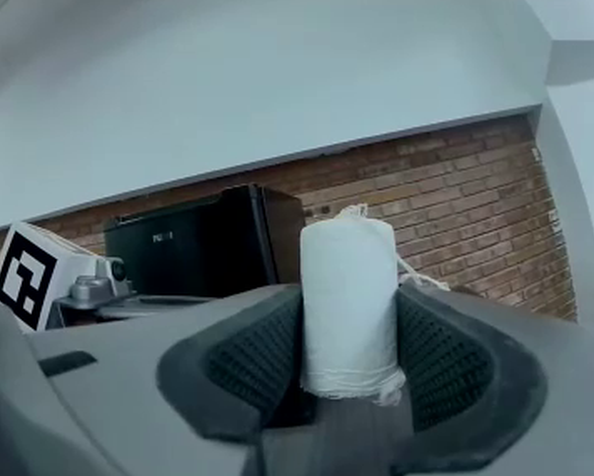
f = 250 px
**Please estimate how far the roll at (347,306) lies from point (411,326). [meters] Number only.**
0.025

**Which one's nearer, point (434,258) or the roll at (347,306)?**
roll at (347,306)

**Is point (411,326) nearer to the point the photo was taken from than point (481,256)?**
yes

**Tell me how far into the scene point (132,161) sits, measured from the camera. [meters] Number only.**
1.094

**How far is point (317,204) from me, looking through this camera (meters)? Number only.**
1.044

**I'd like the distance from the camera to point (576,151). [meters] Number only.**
0.608

